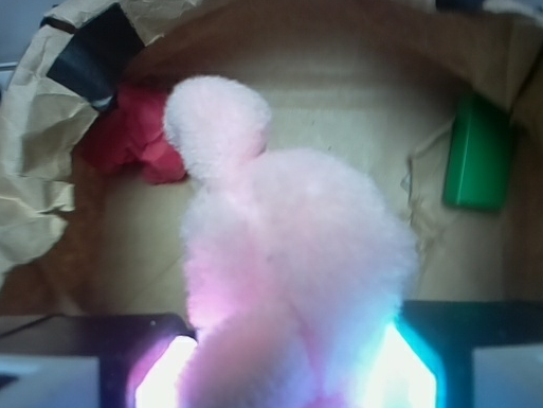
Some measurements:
Question: Estimate how far from the lens point (48, 241) is. In centimeters, please.
Answer: Point (48, 241) appears at a camera distance of 13 centimeters.

Question: Please tell me the depth of point (66, 36) as seen from the camera. In centimeters, please.
Answer: Relative to the camera, point (66, 36) sits at a depth of 13 centimeters.

Question: From the brown paper basin at pixel (21, 163), how far is point (48, 241)? In centimeters, please.
Answer: The brown paper basin at pixel (21, 163) and point (48, 241) sit about 3 centimeters from each other.

